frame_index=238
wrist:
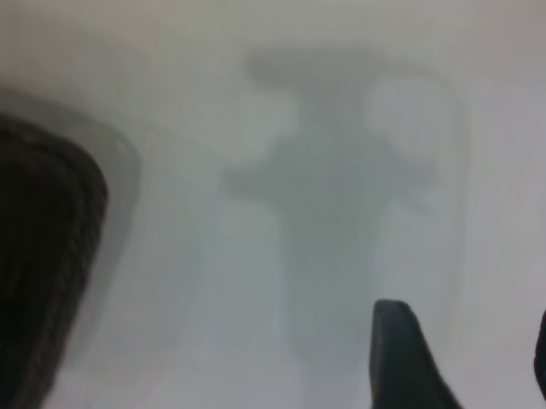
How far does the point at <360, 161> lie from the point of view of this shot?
approx. 15.5 in
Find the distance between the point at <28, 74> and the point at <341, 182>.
approx. 9.3 in
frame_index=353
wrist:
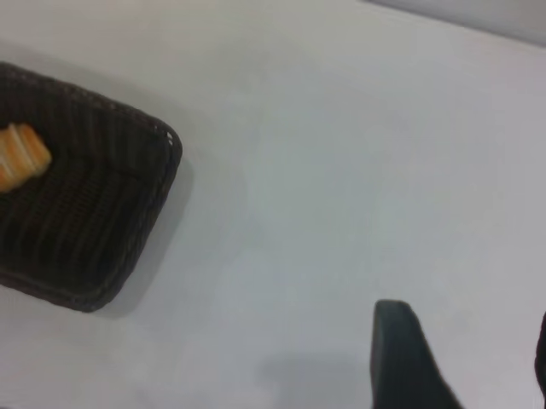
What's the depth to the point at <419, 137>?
approx. 24.6 in
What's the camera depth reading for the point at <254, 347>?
approx. 21.6 in
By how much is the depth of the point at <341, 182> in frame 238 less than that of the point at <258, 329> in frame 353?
6.2 in
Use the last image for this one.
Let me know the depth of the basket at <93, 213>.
approx. 22.1 in
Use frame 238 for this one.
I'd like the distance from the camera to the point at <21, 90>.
approx. 14.3 in
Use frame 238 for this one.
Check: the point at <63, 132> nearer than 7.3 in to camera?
nope
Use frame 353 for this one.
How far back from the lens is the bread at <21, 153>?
approx. 21.0 in
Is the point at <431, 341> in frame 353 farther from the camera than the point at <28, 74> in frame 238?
yep
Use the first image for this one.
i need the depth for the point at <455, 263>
approx. 16.3 in
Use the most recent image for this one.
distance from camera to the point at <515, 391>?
approx. 21.9 in
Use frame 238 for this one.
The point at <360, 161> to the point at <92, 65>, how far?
approx. 8.1 in
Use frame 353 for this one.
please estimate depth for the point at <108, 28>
approx. 25.0 in
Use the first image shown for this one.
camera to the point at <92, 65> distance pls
approx. 14.3 in
